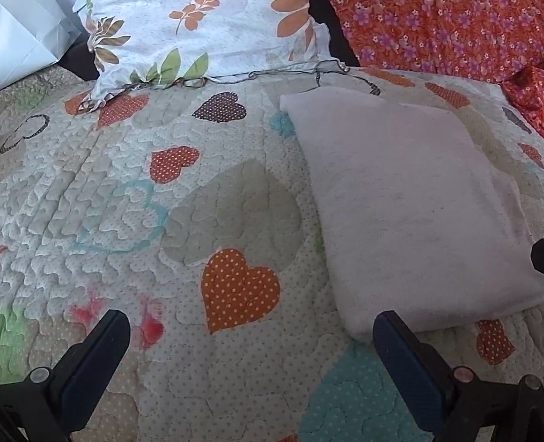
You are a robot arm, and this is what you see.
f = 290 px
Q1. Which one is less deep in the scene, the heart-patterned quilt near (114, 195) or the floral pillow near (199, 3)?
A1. the heart-patterned quilt

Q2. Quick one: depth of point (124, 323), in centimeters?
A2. 9.6 cm

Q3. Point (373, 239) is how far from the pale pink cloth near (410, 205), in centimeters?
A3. 3.8 cm

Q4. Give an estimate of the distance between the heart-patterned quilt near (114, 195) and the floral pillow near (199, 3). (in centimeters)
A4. 33.6 cm

